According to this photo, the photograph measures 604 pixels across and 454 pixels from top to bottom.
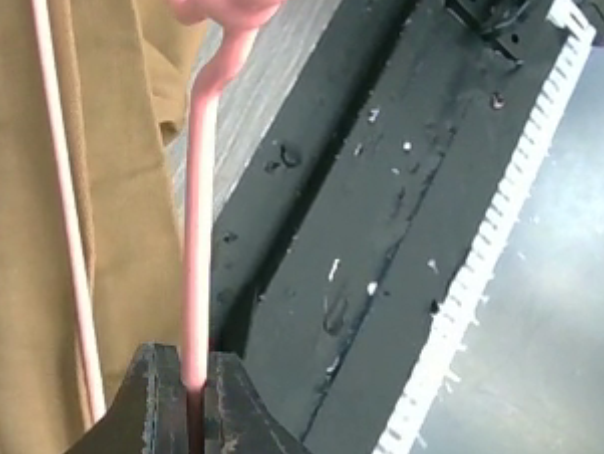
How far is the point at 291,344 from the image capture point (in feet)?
1.38

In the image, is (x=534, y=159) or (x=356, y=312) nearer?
(x=356, y=312)

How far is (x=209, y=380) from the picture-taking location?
11.6 cm

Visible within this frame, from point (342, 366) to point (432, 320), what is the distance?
6.8 cm

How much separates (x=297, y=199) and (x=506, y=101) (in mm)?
159

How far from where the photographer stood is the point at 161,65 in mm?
371

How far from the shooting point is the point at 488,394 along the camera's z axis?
489 millimetres

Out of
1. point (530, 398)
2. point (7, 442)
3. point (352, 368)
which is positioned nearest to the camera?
point (7, 442)

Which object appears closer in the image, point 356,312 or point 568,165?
point 356,312

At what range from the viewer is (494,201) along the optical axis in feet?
1.65

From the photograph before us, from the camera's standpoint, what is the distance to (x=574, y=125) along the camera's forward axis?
54.7 centimetres

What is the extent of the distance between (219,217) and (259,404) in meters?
0.32

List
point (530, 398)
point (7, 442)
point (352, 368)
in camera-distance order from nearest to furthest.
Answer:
point (7, 442), point (352, 368), point (530, 398)

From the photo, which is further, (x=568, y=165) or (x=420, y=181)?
(x=568, y=165)

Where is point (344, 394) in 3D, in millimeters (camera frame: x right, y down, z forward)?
(22, 92, 433)

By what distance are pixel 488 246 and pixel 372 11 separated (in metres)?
0.16

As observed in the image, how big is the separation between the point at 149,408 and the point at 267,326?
313 mm

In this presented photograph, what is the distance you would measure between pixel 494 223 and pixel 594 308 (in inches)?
4.09

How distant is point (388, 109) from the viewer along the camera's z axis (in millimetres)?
467

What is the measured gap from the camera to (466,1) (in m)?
0.49

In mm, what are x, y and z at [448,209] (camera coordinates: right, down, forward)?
(86, -10, 482)

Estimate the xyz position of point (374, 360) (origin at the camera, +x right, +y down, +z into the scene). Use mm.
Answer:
(40, 75, 445)

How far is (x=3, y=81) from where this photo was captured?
0.875 feet
